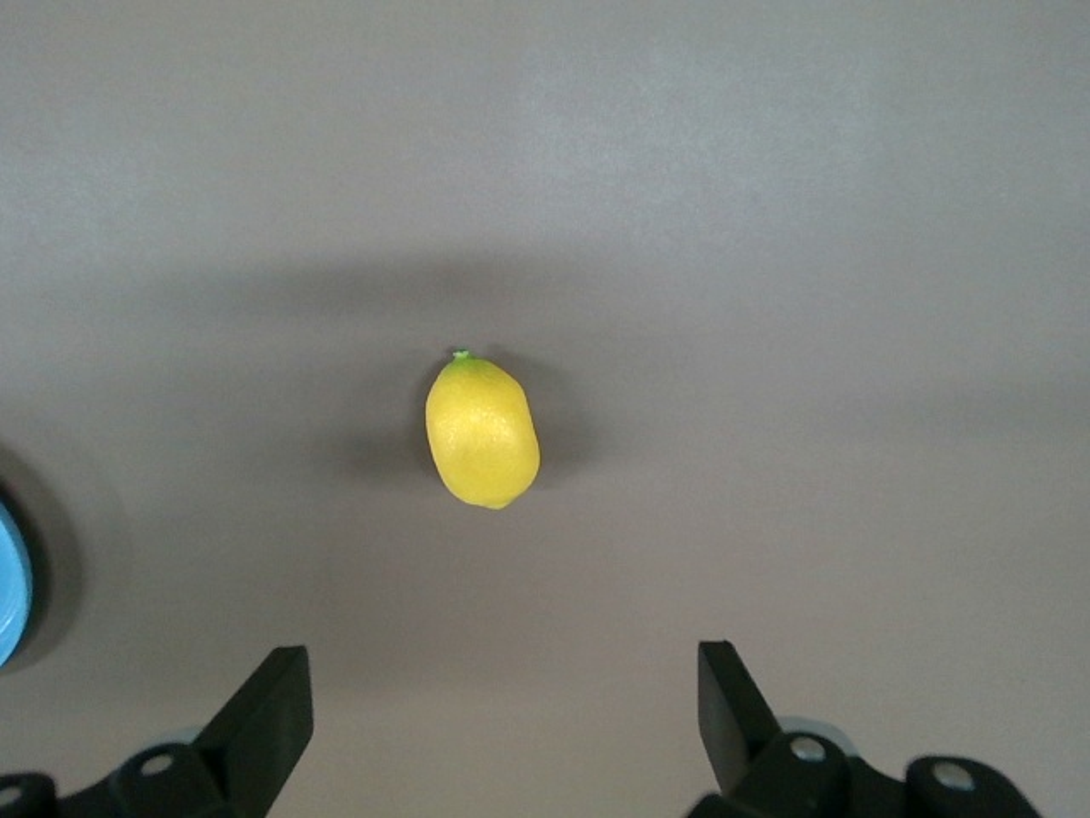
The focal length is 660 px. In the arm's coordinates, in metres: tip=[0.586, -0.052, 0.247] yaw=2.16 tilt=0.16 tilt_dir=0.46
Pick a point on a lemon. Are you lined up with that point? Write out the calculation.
Lemon: pixel (479, 421)
Going straight down, the gripper lands at: (533, 411)
Offset right in the picture ≈ -0.028 m
Offset up in the picture ≈ 0.002 m
Picture right, in the arm's axes = (cos(yaw), sin(yaw)) = (cos(2.16), sin(2.16)) = (-0.556, 0.831)
Picture up, in the arm's axes = (-sin(yaw), cos(yaw)) = (-0.831, -0.556)
Move = offset right × picture right + offset up × picture up = -0.028 × (-0.556, 0.831) + 0.002 × (-0.831, -0.556) = (0.014, -0.024) m
Target = tip + move = (0.586, -0.052) + (0.014, -0.024) = (0.600, -0.076) m
Length of the move = √(0.014² + (-0.024)²) = 0.028 m
Lined up (within 0.02 m)? 0.028 ≥ 0.02, so no
